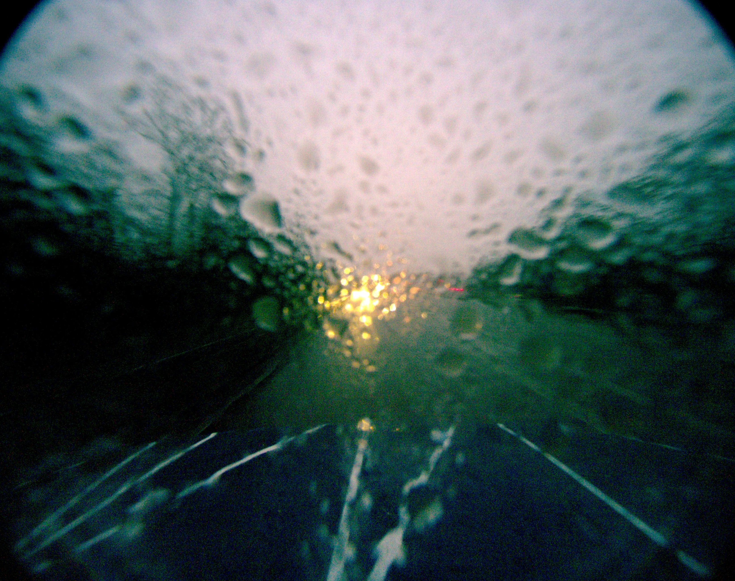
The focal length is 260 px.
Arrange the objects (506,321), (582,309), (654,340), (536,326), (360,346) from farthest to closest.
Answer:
(582,309) > (506,321) > (536,326) > (360,346) > (654,340)

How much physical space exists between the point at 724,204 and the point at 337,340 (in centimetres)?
4426

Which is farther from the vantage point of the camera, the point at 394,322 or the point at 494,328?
the point at 394,322

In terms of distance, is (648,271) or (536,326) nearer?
(536,326)

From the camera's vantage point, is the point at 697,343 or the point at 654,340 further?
the point at 654,340

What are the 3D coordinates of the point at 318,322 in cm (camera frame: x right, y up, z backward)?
(-266, -154, -1369)

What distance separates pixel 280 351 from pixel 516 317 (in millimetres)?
12688

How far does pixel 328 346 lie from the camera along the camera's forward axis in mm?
7821

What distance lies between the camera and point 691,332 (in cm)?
401

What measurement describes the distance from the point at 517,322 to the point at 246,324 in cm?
1387

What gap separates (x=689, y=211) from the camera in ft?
94.5

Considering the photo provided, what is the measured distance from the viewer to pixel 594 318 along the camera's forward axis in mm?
13622

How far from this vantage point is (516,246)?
71.9m

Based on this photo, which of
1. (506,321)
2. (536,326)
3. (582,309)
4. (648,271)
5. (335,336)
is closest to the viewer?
(335,336)

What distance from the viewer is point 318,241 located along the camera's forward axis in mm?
64903

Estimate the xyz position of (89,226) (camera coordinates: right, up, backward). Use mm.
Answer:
(-34909, 8316, -32271)

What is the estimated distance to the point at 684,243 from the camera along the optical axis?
25161 millimetres

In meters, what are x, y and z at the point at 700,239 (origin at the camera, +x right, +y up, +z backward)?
(31.94, 5.20, -24.83)

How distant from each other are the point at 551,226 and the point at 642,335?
53.6 meters

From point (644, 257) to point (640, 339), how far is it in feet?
112

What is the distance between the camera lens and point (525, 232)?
228 feet

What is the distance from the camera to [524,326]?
1076 cm

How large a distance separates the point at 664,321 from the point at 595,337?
4822mm
